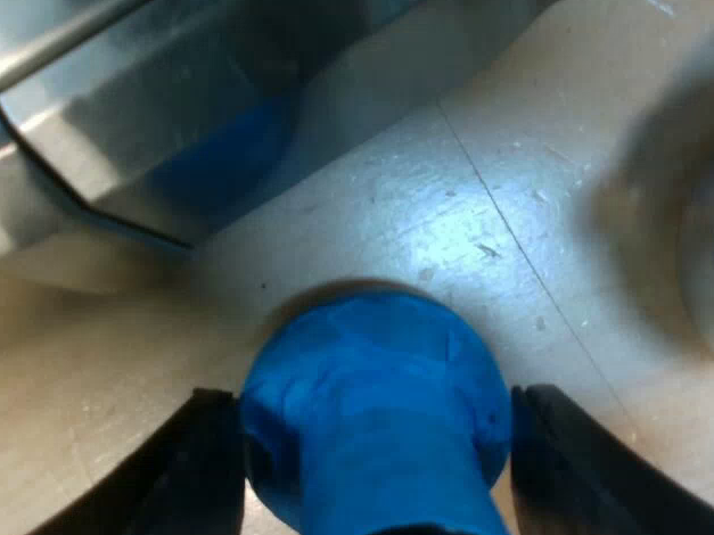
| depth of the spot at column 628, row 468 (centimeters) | 8.7 |
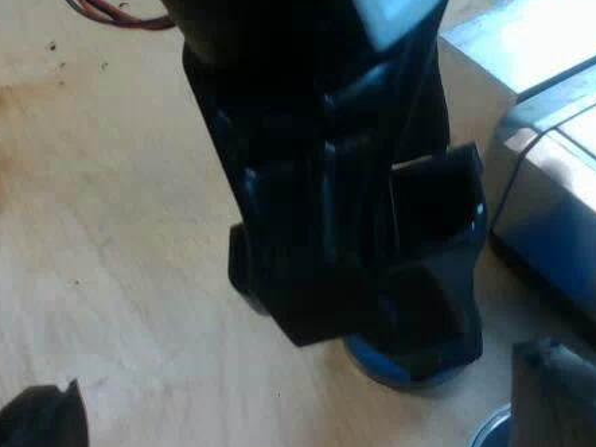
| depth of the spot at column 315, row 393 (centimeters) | 29.1 |
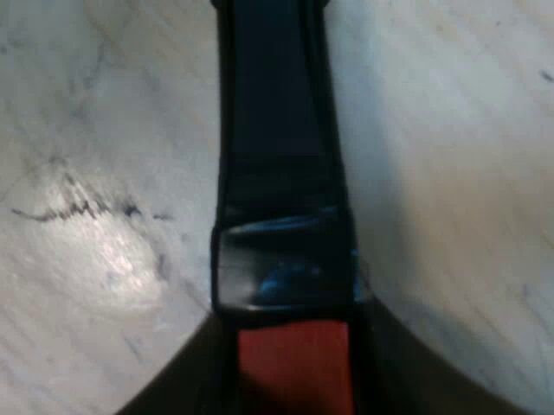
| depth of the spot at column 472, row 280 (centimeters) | 12.5 |
